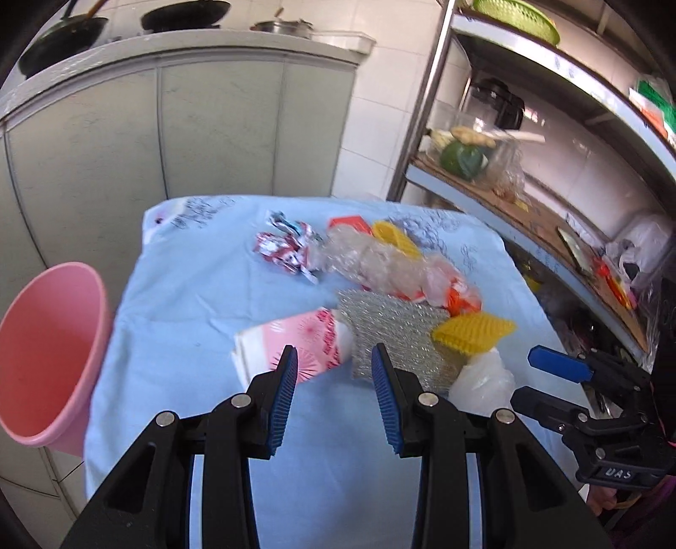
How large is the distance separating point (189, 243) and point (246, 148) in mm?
582

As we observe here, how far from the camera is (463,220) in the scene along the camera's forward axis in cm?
39.8

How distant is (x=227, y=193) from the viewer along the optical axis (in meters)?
0.737

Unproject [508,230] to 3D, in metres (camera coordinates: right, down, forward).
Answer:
(0.364, -0.118, 0.458)

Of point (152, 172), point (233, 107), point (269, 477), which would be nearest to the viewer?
point (269, 477)

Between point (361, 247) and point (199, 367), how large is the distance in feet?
0.544

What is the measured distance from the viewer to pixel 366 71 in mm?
771

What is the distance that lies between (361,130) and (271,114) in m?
0.428

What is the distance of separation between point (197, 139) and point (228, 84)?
173 millimetres

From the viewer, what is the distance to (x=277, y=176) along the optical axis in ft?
2.874

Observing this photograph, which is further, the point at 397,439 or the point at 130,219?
the point at 130,219

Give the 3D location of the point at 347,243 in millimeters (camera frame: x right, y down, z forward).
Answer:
(9, -37, 225)

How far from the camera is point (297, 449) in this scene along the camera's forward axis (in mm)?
151

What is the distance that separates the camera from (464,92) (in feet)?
1.877

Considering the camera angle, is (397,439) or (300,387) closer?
(397,439)

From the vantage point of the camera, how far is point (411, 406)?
7.8cm

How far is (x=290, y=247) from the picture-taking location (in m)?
0.231

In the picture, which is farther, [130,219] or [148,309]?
[130,219]

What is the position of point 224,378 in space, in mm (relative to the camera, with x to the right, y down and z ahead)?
(-85, 70, 175)

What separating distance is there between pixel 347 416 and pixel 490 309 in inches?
8.88

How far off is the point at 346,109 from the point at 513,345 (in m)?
1.057

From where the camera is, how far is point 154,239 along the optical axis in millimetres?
250

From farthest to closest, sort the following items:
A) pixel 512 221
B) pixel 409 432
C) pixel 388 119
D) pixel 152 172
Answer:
pixel 388 119
pixel 152 172
pixel 512 221
pixel 409 432
